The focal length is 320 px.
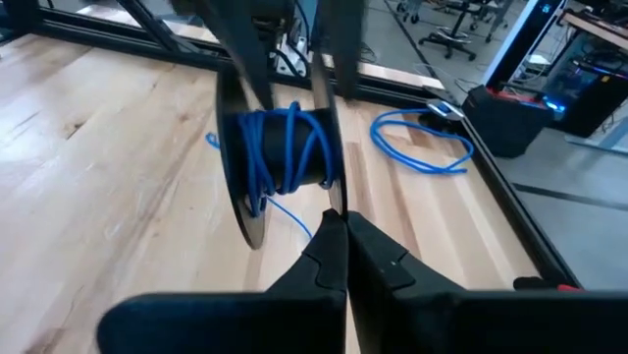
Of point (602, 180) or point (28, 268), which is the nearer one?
point (28, 268)

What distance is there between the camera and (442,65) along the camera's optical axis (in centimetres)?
323.2

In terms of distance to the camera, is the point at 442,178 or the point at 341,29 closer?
the point at 341,29

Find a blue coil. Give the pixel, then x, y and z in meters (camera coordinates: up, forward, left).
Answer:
[422,138], at (0.057, 0.508, -0.177)

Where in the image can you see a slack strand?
[291,215]

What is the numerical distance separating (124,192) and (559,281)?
44.4 cm

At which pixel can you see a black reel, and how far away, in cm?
(285,147), 11.1 cm

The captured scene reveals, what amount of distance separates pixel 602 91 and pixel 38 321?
339.8 cm

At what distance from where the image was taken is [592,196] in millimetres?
2008

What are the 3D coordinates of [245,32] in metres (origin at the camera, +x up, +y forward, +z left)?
(0.054, 0.120, 0.026)

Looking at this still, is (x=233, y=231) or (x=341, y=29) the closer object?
(x=341, y=29)

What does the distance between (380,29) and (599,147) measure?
2.477 metres

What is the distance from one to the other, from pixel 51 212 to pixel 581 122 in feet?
11.273

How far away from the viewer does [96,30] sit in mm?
520

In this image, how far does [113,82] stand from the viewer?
44.3 centimetres

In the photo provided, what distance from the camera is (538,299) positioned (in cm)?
3.4

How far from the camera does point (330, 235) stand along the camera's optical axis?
84 mm

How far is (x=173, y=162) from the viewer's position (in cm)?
35.0

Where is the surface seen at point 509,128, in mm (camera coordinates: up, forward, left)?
(287, 1976, -1246)

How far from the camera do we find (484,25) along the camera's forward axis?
4.281 meters
